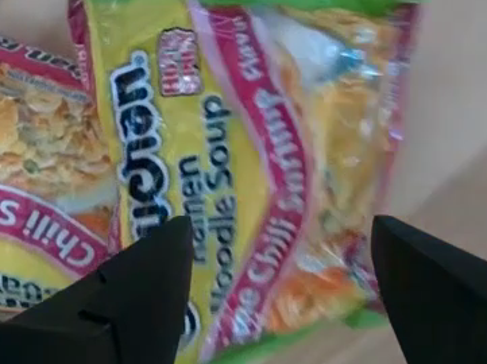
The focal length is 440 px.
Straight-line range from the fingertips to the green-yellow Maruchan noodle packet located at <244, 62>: 5.5 cm.
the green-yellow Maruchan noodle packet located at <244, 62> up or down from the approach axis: Up.
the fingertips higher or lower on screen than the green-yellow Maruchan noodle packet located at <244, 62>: Lower.
